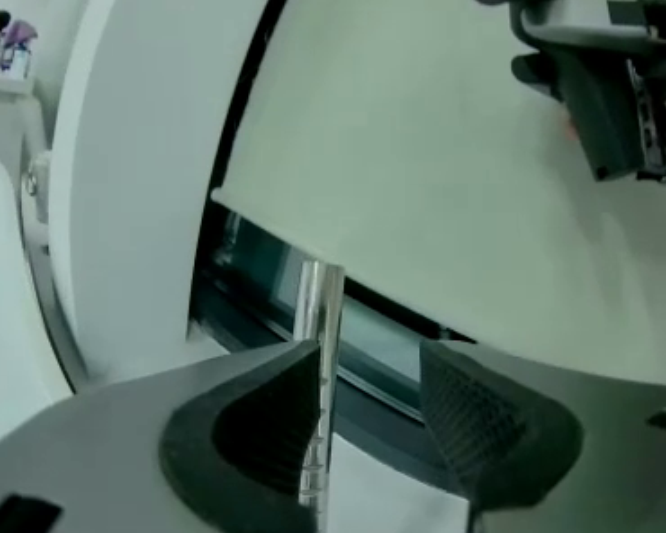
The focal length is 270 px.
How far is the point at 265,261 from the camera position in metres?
0.603

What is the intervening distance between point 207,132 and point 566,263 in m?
0.465

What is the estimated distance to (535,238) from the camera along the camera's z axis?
0.214 meters

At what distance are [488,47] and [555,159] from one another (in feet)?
0.430

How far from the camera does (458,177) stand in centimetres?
23.9

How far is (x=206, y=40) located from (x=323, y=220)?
0.281 meters

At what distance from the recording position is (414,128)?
0.248 meters

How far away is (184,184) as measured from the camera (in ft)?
1.176

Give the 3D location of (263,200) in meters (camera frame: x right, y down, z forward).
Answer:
(-0.105, -0.096, 0.396)

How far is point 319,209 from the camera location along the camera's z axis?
1.119 ft

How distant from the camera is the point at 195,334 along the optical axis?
1.846 ft

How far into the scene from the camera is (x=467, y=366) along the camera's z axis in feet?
0.270

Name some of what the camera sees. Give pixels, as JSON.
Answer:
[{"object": "wand", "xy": [315, 330]}]

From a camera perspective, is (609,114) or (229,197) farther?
(229,197)

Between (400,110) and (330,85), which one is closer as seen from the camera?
(400,110)

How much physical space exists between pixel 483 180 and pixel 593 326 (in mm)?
188

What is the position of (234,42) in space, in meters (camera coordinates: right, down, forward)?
(-0.146, -0.296, 0.287)

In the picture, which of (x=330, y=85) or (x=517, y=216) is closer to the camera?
(x=517, y=216)
